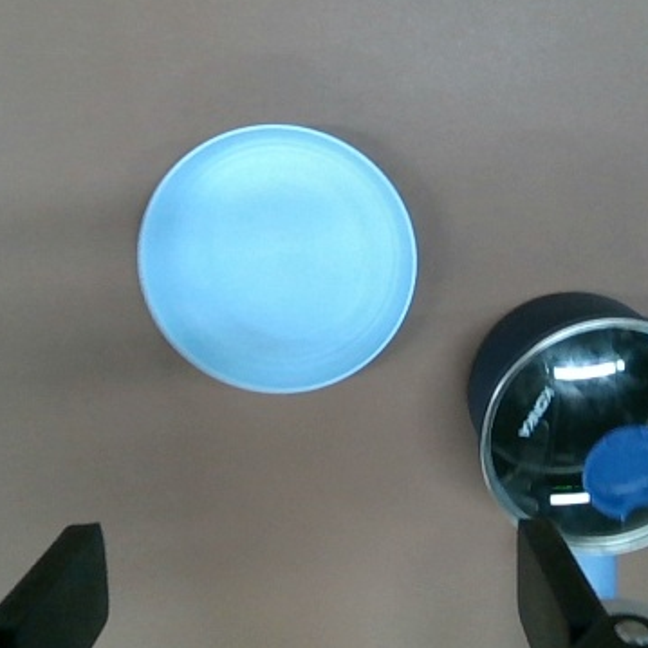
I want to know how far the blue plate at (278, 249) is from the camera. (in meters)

0.519

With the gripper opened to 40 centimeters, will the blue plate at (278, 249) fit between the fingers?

yes

